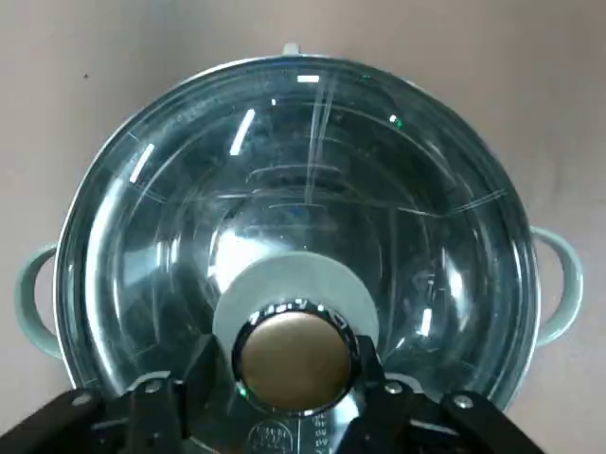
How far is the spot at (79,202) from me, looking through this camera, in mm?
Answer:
174
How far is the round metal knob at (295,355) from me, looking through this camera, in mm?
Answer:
125
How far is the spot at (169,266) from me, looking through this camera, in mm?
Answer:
185
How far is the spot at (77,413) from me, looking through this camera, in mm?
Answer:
94
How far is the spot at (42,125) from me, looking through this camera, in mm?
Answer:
306
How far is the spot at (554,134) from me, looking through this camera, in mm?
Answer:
307
